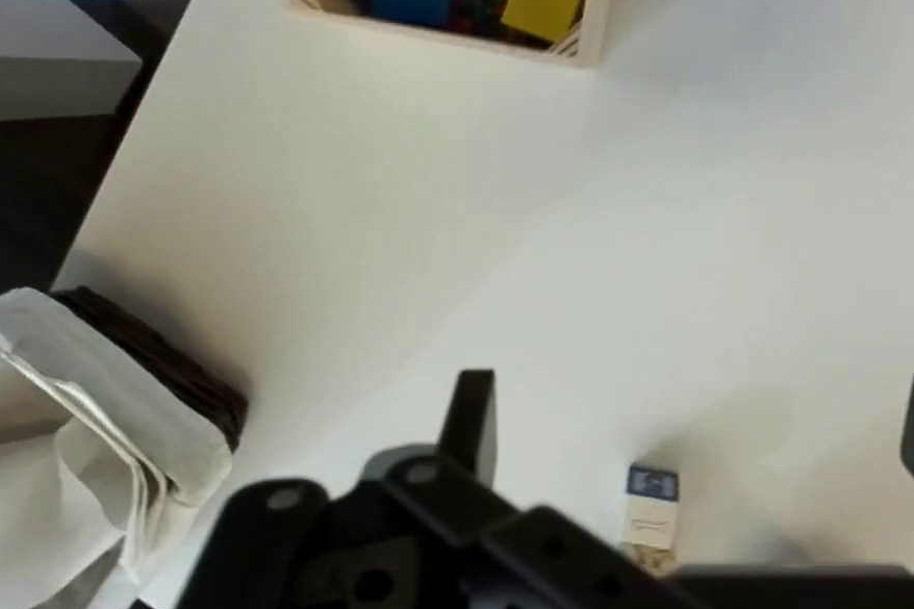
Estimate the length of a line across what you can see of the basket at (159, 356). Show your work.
True size ~ 11.8 cm
Edge pixels: (79, 287), (243, 427)
Size in pixels = sqrt((243 - 79)**2 + (427 - 287)**2) = 216 px
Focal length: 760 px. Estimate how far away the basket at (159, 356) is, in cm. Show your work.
Depth = focal length * true size / size in pixels = 760 * 11.8 / 216 = 41.5 cm
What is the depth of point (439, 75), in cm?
38.2
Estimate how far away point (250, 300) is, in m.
0.43
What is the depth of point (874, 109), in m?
0.36
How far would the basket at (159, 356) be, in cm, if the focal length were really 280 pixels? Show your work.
Depth = focal length * true size / size in pixels = 280 * 11.8 / 216 = 15.3 cm
